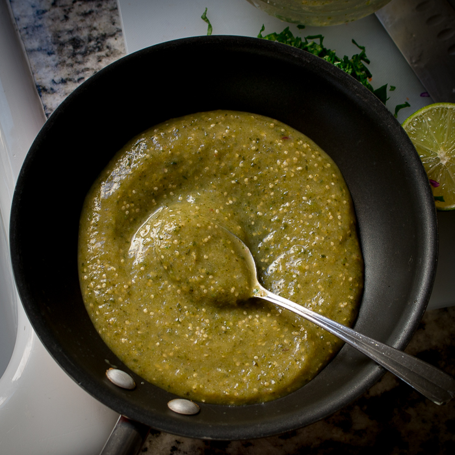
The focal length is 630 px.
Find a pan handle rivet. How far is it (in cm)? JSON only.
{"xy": [183, 407], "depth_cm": 30.3}
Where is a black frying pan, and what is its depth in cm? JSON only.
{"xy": [224, 88], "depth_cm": 33.3}
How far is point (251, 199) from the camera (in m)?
0.327
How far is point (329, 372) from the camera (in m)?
0.316
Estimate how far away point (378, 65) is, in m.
0.363
